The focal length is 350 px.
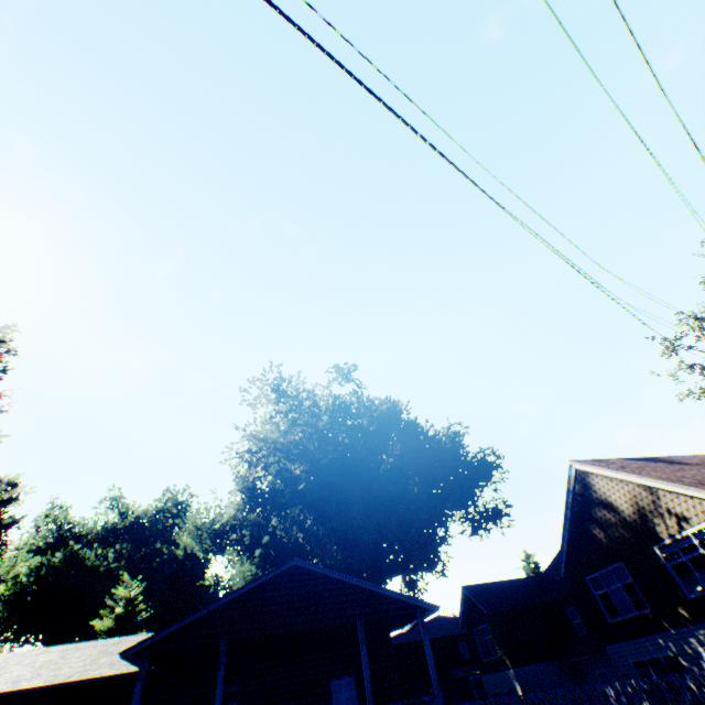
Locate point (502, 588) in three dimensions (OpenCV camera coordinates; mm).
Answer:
(12897, 20266, 30234)

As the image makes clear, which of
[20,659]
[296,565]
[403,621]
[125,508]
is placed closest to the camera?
[296,565]

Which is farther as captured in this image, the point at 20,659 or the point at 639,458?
the point at 639,458

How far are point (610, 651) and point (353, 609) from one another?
14.9 meters

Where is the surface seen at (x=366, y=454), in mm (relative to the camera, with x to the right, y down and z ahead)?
(1300, 9620, 33281)

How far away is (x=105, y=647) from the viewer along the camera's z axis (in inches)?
697

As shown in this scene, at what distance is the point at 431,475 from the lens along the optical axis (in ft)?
117

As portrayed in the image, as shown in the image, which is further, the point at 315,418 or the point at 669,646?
the point at 315,418

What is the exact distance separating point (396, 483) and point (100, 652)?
22.8m

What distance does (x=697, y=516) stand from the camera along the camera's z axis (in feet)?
48.4

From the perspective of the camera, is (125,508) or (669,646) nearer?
(669,646)

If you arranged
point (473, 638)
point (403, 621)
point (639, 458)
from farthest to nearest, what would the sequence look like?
point (473, 638)
point (639, 458)
point (403, 621)

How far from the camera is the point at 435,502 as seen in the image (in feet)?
119

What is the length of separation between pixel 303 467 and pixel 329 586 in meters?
14.6

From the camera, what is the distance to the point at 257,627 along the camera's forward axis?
508 inches

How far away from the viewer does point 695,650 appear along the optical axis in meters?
14.7

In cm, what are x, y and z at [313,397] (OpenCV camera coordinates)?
(-406, 463, 3659)

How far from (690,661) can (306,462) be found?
78.8 ft

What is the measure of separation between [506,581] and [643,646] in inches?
641

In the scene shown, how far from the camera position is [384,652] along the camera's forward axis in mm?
17047

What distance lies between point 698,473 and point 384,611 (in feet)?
54.7

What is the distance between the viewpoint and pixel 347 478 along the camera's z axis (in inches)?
1337

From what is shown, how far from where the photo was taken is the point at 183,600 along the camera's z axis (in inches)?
1864
